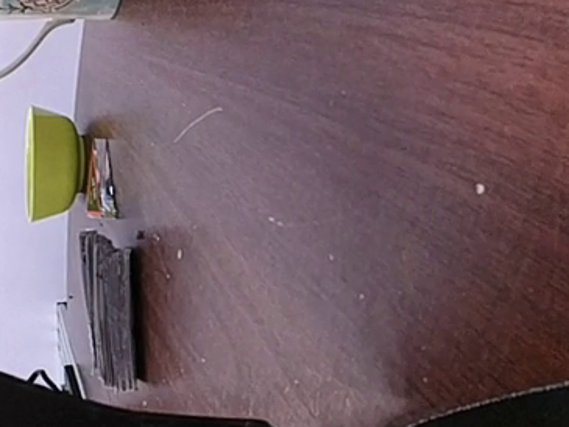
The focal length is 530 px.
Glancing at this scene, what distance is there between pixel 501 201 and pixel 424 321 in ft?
0.108

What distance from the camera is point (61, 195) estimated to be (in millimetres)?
452

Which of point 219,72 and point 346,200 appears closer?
point 346,200

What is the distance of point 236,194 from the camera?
0.633 feet

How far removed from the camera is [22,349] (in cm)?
69.2

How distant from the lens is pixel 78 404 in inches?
3.67

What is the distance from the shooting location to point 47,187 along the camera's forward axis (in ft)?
1.439

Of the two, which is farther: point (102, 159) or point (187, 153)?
point (102, 159)

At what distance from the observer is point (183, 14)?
24.4 centimetres

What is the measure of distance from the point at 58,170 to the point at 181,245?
254 mm

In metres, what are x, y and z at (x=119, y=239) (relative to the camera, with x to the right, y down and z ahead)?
(-0.114, 0.017, 0.354)

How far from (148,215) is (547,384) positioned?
9.51 inches

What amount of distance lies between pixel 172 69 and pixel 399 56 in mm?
165

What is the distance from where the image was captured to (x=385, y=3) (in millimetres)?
122

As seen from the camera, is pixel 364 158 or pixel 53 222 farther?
pixel 53 222

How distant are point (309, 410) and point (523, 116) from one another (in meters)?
0.105

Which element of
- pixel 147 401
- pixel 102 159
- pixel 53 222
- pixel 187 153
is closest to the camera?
pixel 187 153

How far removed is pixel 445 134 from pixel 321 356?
73 mm

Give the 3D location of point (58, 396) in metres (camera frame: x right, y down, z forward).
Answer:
(-0.044, 0.035, 0.092)

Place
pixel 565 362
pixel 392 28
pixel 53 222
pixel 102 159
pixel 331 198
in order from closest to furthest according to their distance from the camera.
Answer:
pixel 565 362
pixel 392 28
pixel 331 198
pixel 102 159
pixel 53 222

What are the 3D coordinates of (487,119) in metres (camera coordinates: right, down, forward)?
(0.040, -0.019, 0.098)

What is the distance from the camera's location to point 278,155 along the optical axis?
166mm

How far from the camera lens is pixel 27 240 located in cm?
63.7
